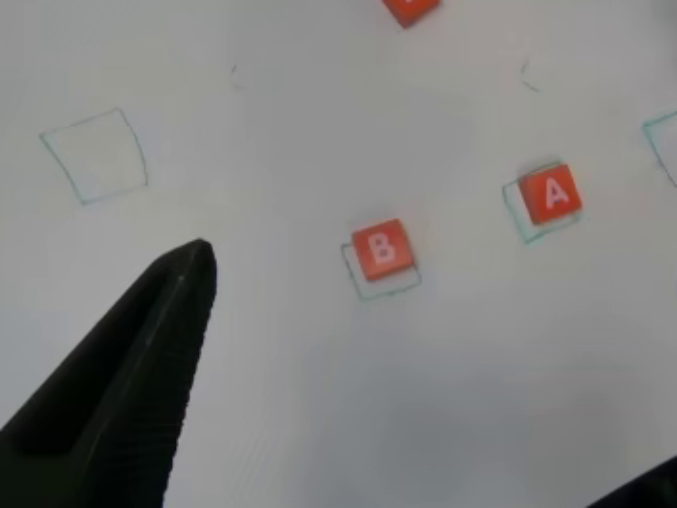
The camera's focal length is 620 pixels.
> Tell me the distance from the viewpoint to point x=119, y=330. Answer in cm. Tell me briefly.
The distance from the camera to point x=119, y=330 is 10.8 centimeters.
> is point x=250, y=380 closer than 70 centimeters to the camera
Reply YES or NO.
YES
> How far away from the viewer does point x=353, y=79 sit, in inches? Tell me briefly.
From where the picture was taken, point x=353, y=79 is about 15.6 inches away.
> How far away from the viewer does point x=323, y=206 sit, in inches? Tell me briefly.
Measured from the camera, point x=323, y=206 is 15.3 inches away.
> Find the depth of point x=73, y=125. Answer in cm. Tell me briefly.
From the viewpoint of this photo, point x=73, y=125 is 39.0 centimeters away.
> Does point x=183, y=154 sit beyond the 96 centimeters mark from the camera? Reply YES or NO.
NO
